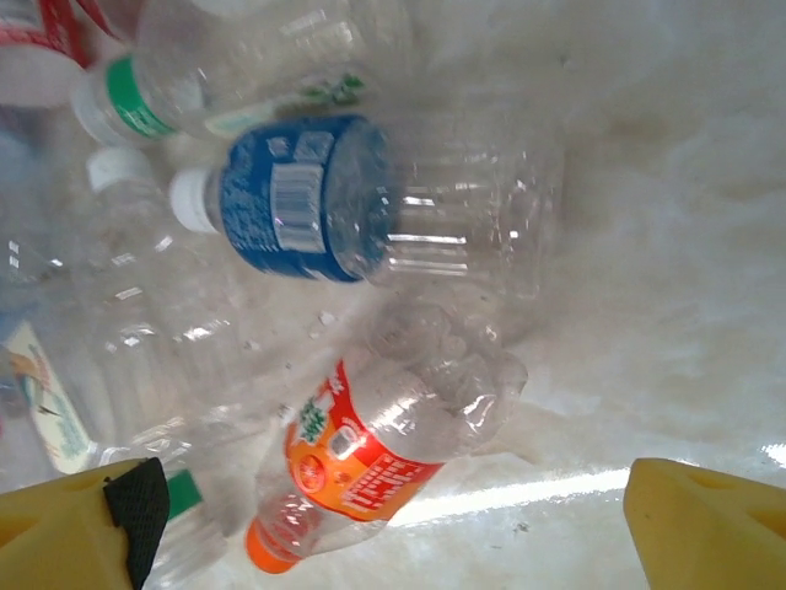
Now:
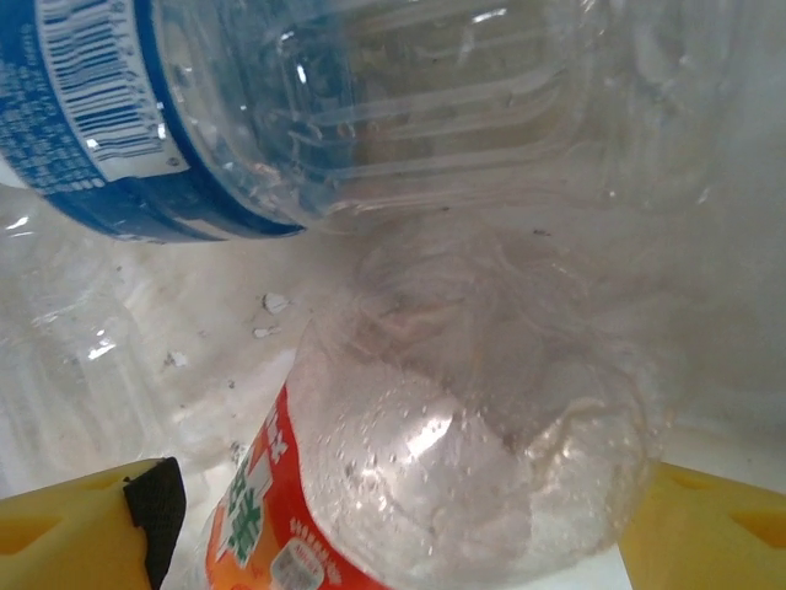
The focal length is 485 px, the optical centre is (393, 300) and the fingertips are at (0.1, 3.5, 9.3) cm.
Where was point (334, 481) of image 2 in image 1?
[368, 402]
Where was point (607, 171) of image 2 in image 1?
[493, 279]
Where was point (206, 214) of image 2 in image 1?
[322, 269]
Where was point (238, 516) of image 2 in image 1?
[309, 423]
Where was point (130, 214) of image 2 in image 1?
[282, 263]
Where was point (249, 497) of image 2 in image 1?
[317, 412]
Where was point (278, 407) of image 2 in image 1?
[337, 370]
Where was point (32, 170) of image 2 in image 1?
[242, 237]
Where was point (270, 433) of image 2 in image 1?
[332, 381]
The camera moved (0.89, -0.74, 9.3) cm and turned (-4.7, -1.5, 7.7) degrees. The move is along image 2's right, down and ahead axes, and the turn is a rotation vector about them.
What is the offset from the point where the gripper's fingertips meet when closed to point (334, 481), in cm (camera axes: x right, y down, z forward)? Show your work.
Same point in image 1: (368, 402)
Lens distortion: small
Without the rotation = (368, 402) rotated by (4.7, 1.5, -7.7) degrees = (392, 363)
Parallax in y = 363 − 481 = -118 px
Pixels from centre = 363 − 300 = 63 px
Depth = (focal length × move down − pixels from centre × move ahead) ÷ parallax = (485 × (-0.74) − 63 × 9.3) ÷ (-118) = (-358.9 − 585.9) ÷ (-118) = -944.8 ÷ (-118) = 8.0 cm
Right of the camera = (x − centre x) × depth ÷ focal length = (334 − 393) × 8.0 ÷ 485 = -1.0 cm
Down from the camera = (y − centre y) × depth ÷ focal length = (481 − 300) × 8.0 ÷ 485 = 3.0 cm
Offset = (right, down, depth) − fingertips = (-1.0, 3.0, 8.0) − (0.1, 3.5, 9.3) = (-1.1, -0.5, -1.3) cm
Between the fingers? maybe
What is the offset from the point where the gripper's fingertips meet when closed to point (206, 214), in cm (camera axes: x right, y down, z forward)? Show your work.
Same point in image 1: (322, 269)
Lens distortion: small
Without the rotation = (322, 269) rotated by (4.7, 1.5, -7.7) degrees = (328, 238)
Parallax in x = 328 − 206 = 122 px
Pixels from centre = 328 − 393 = -65 px
Depth = (focal length × move right − pixels from centre × move ahead) ÷ parallax = (485 × 0.89 − (-65) × 9.3) ÷ 122 = (431.65 − (-604.5)) ÷ 122 = 1036.15 ÷ 122 = 8.5 cm
Right of the camera = (x − centre x) × depth ÷ focal length = (206 − 393) × 8.5 ÷ 485 = -3.3 cm
Down from the camera = (y − centre y) × depth ÷ focal length = (214 − 300) × 8.5 ÷ 485 = -1.5 cm
Offset = (right, down, depth) − fingertips = (-3.3, -1.5, 8.5) − (0.1, 3.5, 9.3) = (-3.4, -5.0, -0.8) cm
Between the fingers? no
